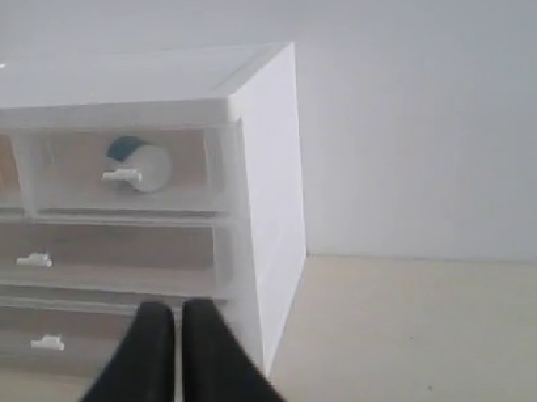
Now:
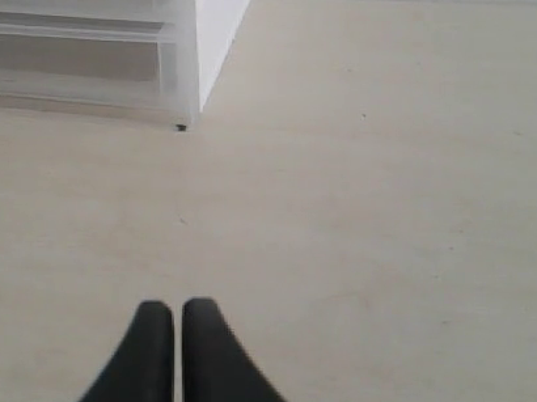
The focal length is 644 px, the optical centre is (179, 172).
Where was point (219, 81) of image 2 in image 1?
[281, 348]
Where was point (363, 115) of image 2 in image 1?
[428, 389]
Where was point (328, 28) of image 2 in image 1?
[382, 289]
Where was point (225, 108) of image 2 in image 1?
[289, 378]
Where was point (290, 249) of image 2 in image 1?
out of view
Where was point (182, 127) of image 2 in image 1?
hidden
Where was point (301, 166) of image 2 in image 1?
out of view
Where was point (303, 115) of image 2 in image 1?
[367, 388]
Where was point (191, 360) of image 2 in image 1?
on the gripper
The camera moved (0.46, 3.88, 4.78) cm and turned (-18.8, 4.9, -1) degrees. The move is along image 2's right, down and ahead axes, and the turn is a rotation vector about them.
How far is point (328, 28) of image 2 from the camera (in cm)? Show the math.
Same point in image 1: (382, 289)
Lens distortion: small
Without the rotation = (382, 289) rotated by (18.8, -4.9, 1) degrees = (321, 78)
Parallax in y = 78 − 28 = 50 px
Pixels from centre = 78 − 172 = -94 px
Depth = (focal length × move down − pixels from centre × move ahead) ÷ parallax = (644 × 3.88 − (-94) × 4.78) ÷ 50 = (2498.72 − (-449.32)) ÷ 50 = 2948.04 ÷ 50 = 59.0 cm
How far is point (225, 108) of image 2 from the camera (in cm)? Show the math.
Same point in image 1: (289, 378)
Lens distortion: small
Without the rotation = (289, 378) rotated by (18.8, -4.9, 1) degrees = (227, 160)
Parallax in y = 160 − 108 = 52 px
Pixels from centre = 160 − 172 = -12 px
Depth = (focal length × move down − pixels from centre × move ahead) ÷ parallax = (644 × 3.88 − (-12) × 4.78) ÷ 52 = (2498.72 − (-57.36)) ÷ 52 = 2556.08 ÷ 52 = 49.2 cm
